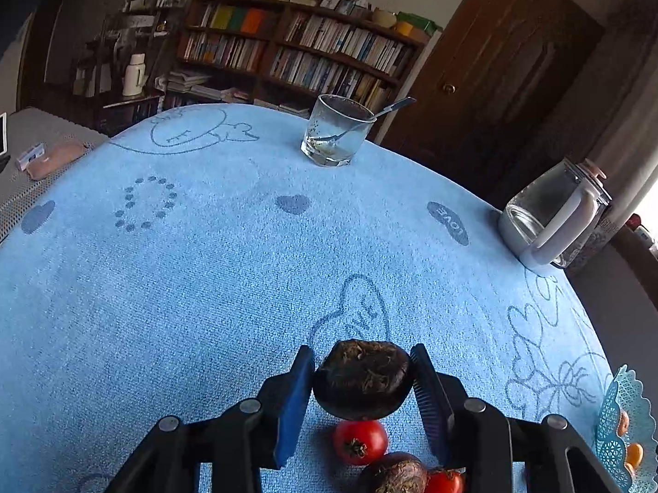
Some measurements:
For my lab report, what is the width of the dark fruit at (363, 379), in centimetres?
3.8 cm or so.
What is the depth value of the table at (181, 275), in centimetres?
Estimated at 15.1 cm.
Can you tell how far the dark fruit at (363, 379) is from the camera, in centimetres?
The dark fruit at (363, 379) sits about 9.9 cm away.
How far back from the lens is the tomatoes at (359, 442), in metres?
Somewhere near 0.120 m.
